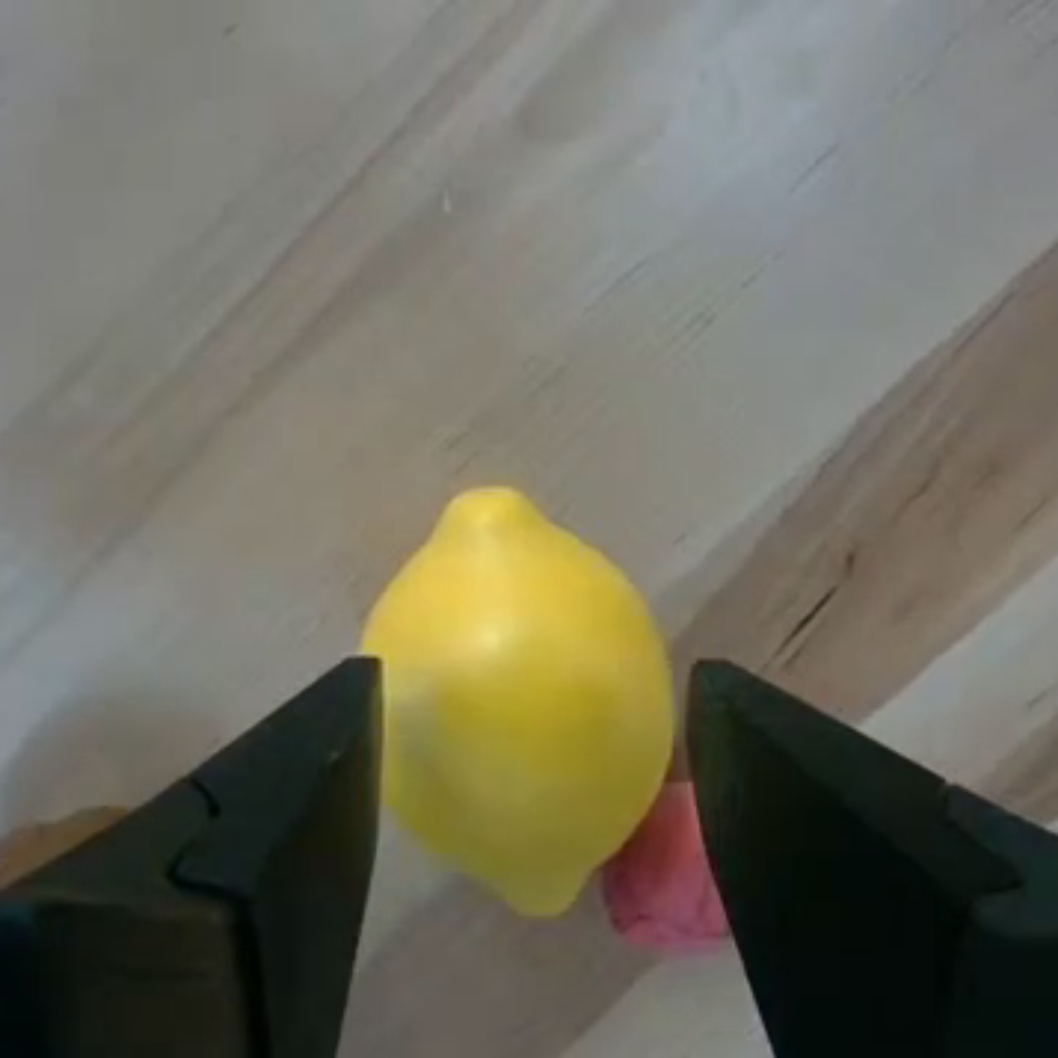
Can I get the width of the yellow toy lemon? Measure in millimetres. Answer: 47
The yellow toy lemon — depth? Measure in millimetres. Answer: 122
